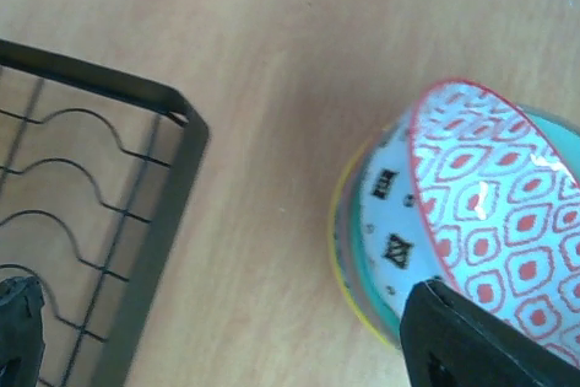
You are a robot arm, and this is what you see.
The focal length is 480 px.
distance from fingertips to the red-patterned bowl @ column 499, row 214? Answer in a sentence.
The straight-line distance between the gripper tips and the red-patterned bowl @ column 499, row 214 is 0.175 m.
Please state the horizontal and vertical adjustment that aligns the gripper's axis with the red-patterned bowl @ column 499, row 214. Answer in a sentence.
In the gripper's own frame, pointing the fingers straight at the red-patterned bowl @ column 499, row 214 calls for a shift of 0.125 m to the right and 0.055 m down.
